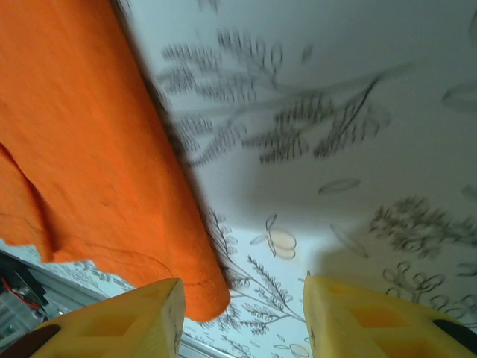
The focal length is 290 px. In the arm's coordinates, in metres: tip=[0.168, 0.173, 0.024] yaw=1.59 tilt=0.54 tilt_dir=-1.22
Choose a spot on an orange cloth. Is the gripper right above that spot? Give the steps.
Orange cloth: at (95, 189)
Where the gripper would land: (265, 256)
Offset right in the image ~ -0.082 m
Offset up in the image ~ 0.006 m
Image right, in the arm's axes = (cos(yaw), sin(yaw)) = (cos(1.59), sin(1.59)) = (-0.019, 1.000)
Image up, in the arm's axes = (-sin(yaw), cos(yaw)) = (-1.000, -0.019)
Move = offset right * image right + offset up * image up = -0.082 * (-0.019, 1.000) + 0.006 * (-1.000, -0.019) = (-0.004, -0.082) m
Target = tip + move = (0.168, 0.173) + (-0.004, -0.082) = (0.164, 0.091) m
Length of the move = sqrt((-0.004)**2 + (-0.082)**2) = 0.082 m
Lined up (within 0.02 m)? 0.082 >= 0.02, so no
